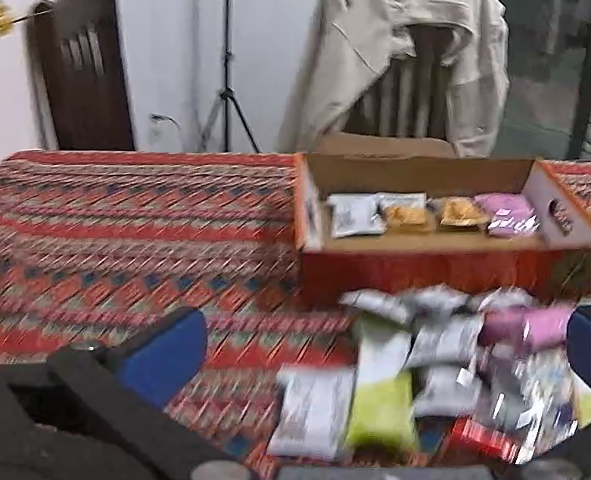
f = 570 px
The surface at [63, 191] appears at a camera distance of 744 mm.
The z-distance from the camera to the surface at [18, 120] is 869 mm.
From the lens, the surface at [29, 249] is about 623 mm away.
In this image, the depth of the surface at [81, 267] is roughly 601 mm.
